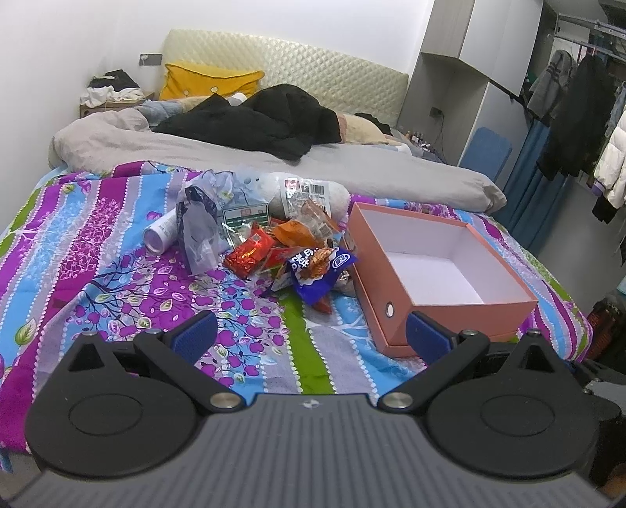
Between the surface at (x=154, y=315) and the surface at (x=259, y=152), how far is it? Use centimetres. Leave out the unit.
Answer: 67.5
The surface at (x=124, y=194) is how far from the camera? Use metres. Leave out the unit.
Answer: 0.609
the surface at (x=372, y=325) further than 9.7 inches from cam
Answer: Yes.
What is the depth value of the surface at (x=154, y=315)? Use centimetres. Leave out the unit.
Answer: 38.8
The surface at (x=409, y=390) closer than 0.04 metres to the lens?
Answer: No.
